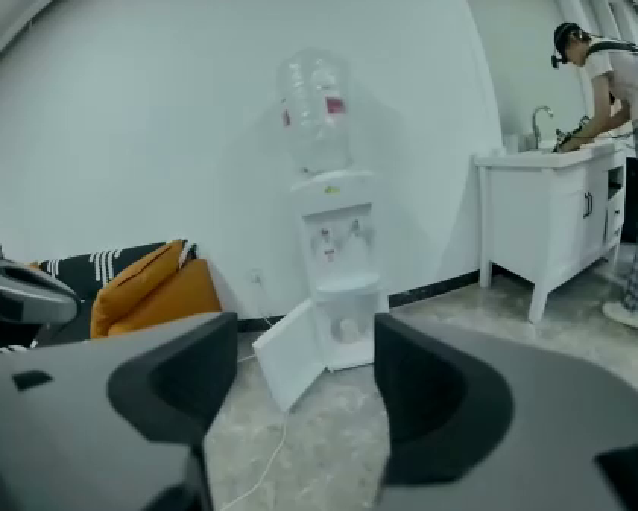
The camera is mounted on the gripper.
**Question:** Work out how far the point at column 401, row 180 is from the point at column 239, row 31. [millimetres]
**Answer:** 1161 millimeters.

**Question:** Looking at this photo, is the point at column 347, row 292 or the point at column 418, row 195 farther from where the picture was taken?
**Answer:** The point at column 418, row 195.

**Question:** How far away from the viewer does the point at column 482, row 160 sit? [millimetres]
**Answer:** 1019 millimeters.

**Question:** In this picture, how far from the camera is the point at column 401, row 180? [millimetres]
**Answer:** 1109 millimeters.

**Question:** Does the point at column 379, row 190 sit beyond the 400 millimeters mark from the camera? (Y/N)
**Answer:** Y.

